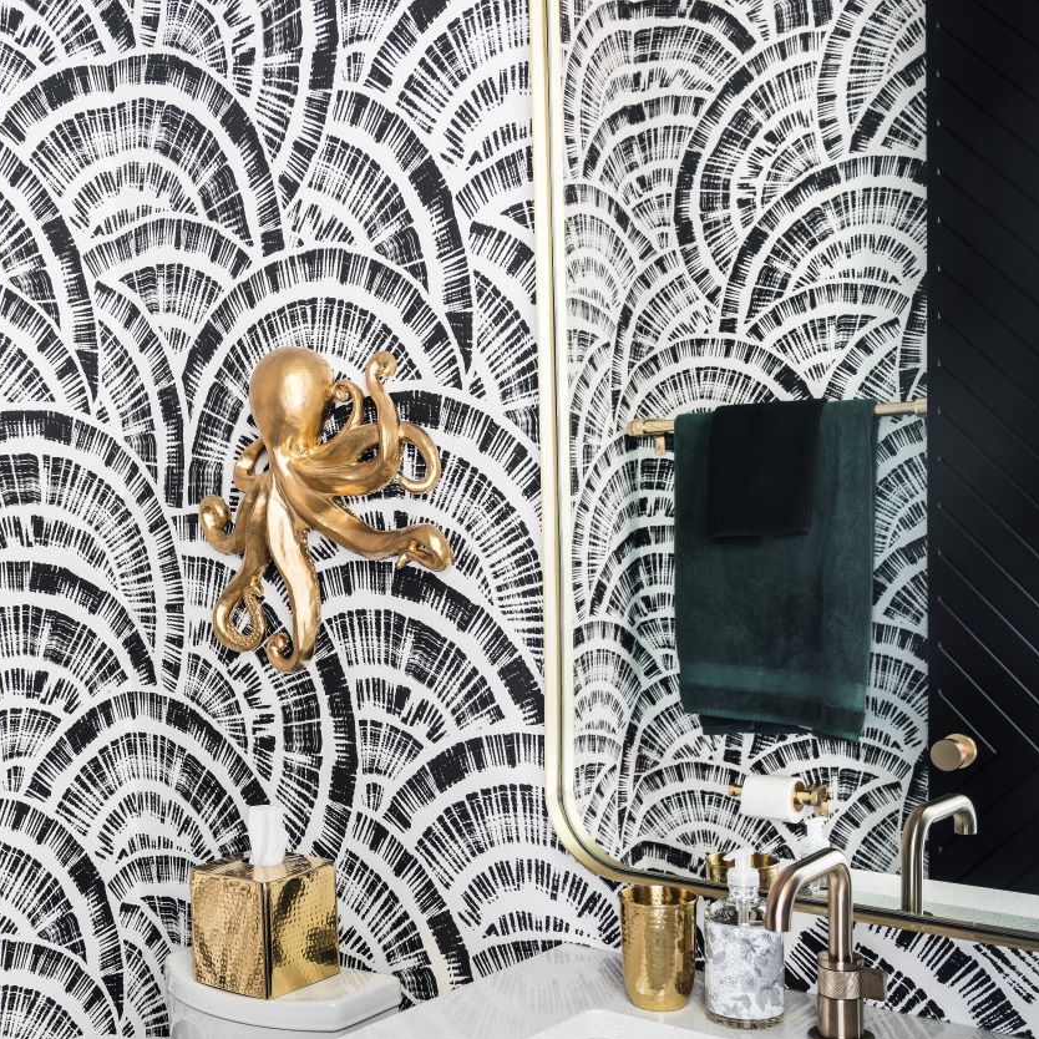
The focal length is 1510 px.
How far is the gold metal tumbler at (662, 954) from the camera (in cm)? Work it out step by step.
Edge pixels: (656, 883), (656, 1011)
Actual span ≈ 12.3 cm
Apparent span = 1011 − 883 = 128 px
Distance = focal length × actual span / apparent span = 1510 × 12.3 / 128 = 145.1 cm
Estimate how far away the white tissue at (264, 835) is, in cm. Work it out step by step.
Edge pixels: (266, 804), (271, 867)
Actual span ≈ 7.4 cm
Apparent span = √((271 − 266)² + (867 − 804)²) = 63 px
Distance = focal length × actual span / apparent span = 1510 × 7.4 / 63 = 177.4 cm
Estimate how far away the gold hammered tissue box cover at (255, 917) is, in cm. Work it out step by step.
Edge pixels: (190, 923), (338, 923)
Actual span ≈ 17.0 cm
Apparent span = 338 − 190 = 148 px
Distance = focal length × actual span / apparent span = 1510 × 17.0 / 148 = 173.4 cm
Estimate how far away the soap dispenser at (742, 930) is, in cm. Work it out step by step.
Edge pixels: (742, 849), (745, 1027)
Actual span ≈ 16.3 cm
Apparent span = √((745 − 742)² + (1027 − 849)²) = 178 px
Distance = focal length × actual span / apparent span = 1510 × 16.3 / 178 = 138.3 cm
